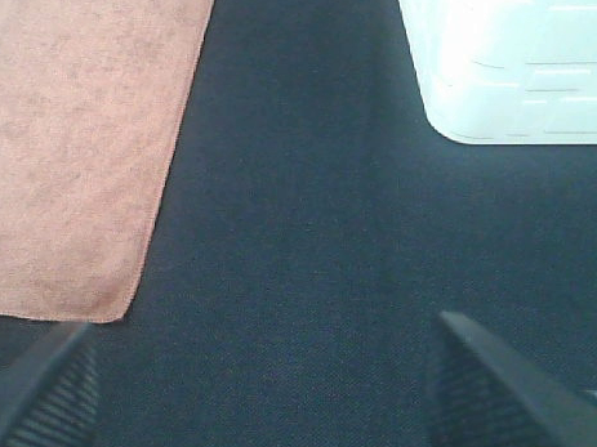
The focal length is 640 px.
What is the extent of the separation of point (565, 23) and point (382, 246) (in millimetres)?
162

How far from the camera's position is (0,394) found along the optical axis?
88 mm

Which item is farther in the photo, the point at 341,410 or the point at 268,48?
the point at 268,48

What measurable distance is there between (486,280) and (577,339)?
0.186 ft

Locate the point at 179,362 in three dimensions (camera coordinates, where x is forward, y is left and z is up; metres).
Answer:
(0.361, 0.066, -0.078)

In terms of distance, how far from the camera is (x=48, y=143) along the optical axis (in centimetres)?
44.4

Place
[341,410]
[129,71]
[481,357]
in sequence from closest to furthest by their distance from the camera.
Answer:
[481,357] → [341,410] → [129,71]

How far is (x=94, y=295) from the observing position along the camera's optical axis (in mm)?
382

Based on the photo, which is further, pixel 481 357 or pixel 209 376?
pixel 209 376

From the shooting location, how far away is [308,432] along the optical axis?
34.3 cm

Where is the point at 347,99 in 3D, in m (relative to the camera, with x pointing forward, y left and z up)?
(0.484, -0.037, 0.093)

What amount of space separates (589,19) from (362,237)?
6.91 inches

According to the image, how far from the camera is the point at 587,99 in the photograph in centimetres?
41.5

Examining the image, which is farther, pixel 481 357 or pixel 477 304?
pixel 477 304

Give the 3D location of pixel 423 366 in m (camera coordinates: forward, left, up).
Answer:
(0.367, -0.069, -0.079)

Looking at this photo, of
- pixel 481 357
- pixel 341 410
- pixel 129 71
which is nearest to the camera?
pixel 481 357

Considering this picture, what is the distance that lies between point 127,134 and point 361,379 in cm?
23.5

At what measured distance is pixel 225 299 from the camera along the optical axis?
0.385 m

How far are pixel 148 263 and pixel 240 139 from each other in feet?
0.379

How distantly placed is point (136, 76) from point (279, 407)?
0.907 ft

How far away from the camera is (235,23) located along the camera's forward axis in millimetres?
528

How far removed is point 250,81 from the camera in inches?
19.30

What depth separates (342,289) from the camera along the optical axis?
0.392 m
